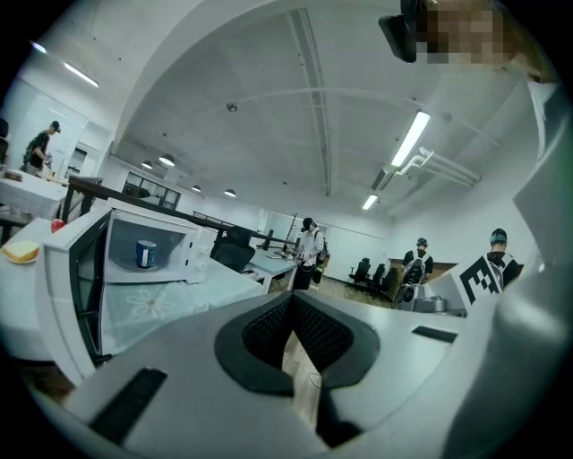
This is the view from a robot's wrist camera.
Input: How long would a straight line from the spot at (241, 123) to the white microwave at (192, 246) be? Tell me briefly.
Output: Just about 340 cm.
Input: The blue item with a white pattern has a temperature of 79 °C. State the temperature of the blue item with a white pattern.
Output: Its temperature is 79 °C.
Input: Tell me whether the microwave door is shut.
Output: No, it is open.
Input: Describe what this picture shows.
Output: A fisheye view over a gripper shows a bright white room with an open microwave holding a blue cup or can, along with tables, office chairs and several people in the background.
